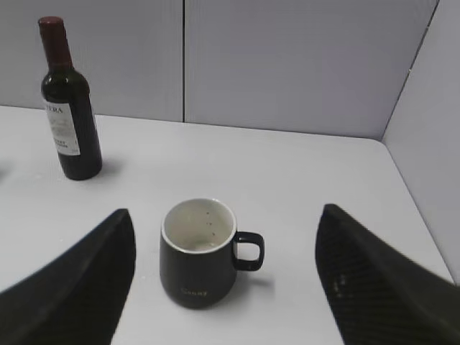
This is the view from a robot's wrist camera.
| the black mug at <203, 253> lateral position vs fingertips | Left 21mm. |
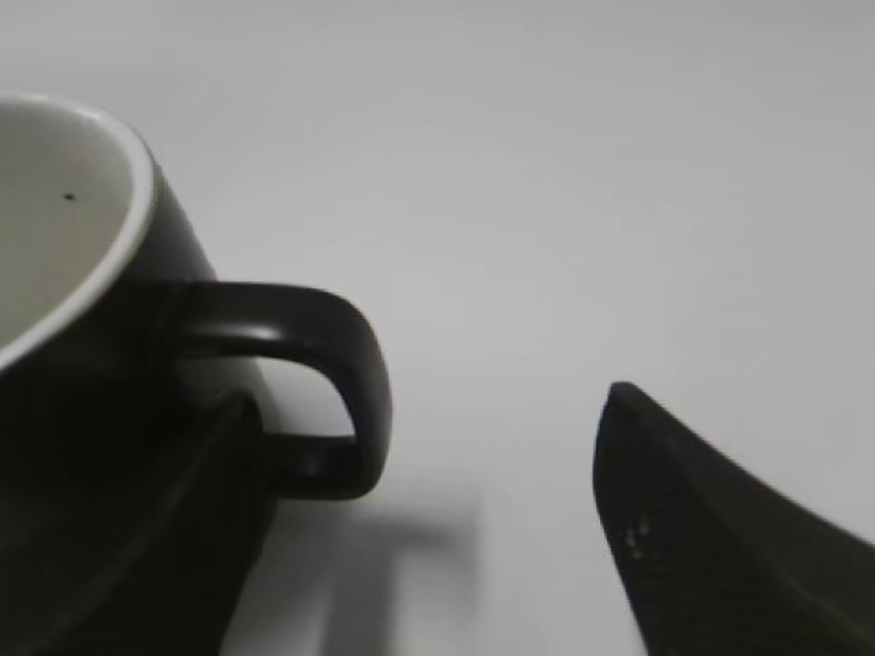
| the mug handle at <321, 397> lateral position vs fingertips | Left 29mm. |
